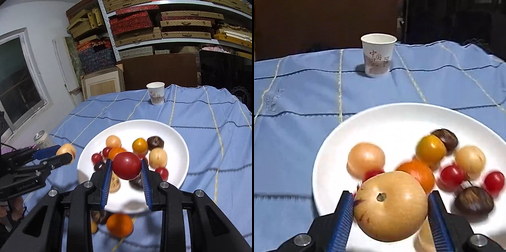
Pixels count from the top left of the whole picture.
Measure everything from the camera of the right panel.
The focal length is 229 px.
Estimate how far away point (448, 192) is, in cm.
26.0
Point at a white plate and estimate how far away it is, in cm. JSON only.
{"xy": [393, 123], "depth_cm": 33.0}
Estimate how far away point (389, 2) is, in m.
1.125
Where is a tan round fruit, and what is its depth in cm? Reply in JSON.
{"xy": [391, 206], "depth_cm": 11.1}
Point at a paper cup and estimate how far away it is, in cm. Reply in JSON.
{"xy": [378, 55], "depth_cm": 44.0}
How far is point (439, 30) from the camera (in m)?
1.222
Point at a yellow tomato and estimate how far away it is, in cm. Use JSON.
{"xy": [431, 149], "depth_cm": 26.9}
